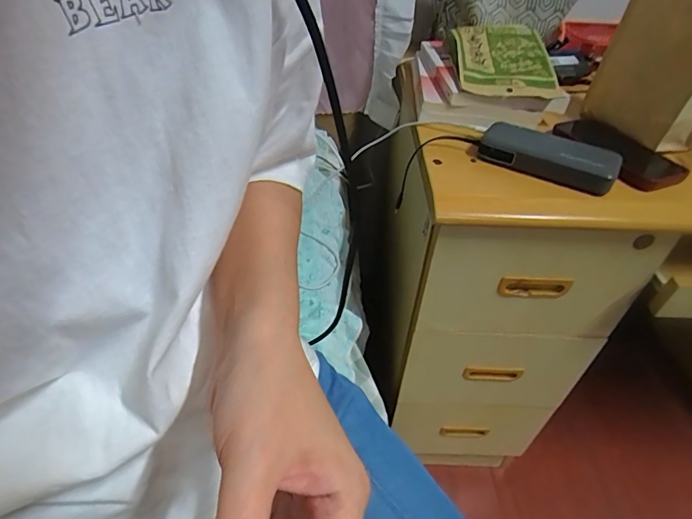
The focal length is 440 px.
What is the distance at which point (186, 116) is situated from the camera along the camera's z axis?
0.677ft

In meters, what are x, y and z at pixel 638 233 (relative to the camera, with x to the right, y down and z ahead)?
(0.340, -0.030, 0.510)

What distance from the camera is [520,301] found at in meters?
0.62

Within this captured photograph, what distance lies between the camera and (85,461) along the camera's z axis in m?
0.23

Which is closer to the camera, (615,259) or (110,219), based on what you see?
(110,219)

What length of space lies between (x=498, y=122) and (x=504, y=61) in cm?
14.8

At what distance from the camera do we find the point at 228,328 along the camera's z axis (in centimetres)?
23.7

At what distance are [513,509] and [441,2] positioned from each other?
1076mm

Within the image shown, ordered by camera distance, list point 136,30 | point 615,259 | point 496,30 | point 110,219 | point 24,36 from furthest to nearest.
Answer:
point 496,30 → point 615,259 → point 110,219 → point 136,30 → point 24,36

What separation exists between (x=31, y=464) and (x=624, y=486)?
122.0cm

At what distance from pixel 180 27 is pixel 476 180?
442 millimetres

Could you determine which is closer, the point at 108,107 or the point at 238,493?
the point at 238,493

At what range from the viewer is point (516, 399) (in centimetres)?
85.2

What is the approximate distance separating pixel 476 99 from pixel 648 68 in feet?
0.77

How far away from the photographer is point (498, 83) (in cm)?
65.5

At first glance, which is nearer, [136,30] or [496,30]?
[136,30]

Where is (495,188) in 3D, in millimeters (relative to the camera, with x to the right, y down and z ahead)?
(189, -89, 552)

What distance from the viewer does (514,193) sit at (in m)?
0.54

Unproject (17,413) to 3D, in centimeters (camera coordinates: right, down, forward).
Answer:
(-17.9, 8.4, 23.9)

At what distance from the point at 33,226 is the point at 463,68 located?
2.004 feet

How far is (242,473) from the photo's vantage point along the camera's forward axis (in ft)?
0.53

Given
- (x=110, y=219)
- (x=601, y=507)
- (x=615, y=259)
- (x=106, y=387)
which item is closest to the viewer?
(x=110, y=219)

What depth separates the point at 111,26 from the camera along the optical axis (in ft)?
0.58
